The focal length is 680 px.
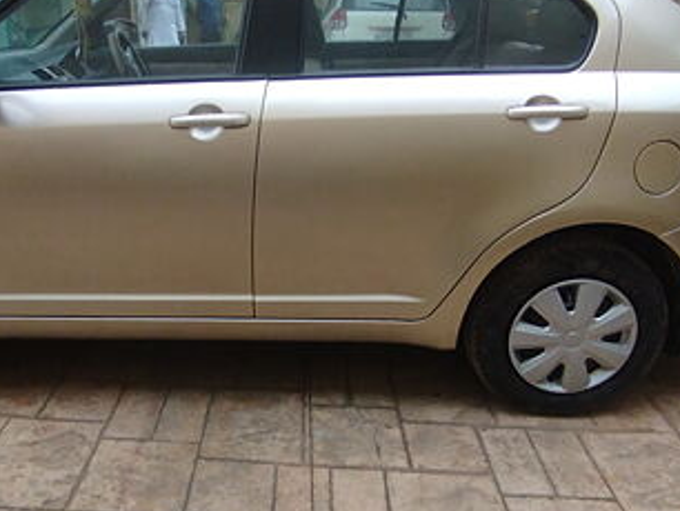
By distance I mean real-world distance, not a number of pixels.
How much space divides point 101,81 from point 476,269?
4.62 ft

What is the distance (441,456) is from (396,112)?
1138mm

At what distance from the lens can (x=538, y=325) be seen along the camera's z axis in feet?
8.16

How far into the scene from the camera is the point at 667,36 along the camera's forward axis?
2317 mm

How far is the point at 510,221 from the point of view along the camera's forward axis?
7.57 feet

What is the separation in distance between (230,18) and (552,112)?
1098 millimetres

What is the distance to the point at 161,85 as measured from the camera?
214 centimetres

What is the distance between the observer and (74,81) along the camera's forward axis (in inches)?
84.7

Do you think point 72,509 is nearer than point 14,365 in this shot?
Yes

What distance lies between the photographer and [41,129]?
2.07 meters

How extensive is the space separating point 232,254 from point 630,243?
1.36 metres

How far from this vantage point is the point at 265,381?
8.82 ft

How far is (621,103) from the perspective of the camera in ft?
7.39

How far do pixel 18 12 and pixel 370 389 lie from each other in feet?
6.21

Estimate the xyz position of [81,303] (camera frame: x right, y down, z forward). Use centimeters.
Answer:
(-92, 17, 231)

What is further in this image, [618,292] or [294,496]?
[618,292]

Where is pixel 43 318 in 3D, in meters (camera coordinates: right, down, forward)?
(-1.08, 0.23, 2.33)

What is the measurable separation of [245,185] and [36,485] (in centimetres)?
115

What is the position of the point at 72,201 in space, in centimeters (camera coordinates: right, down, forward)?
(-90, -18, 215)

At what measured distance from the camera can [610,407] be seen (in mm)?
2687

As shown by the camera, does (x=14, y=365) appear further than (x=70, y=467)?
Yes
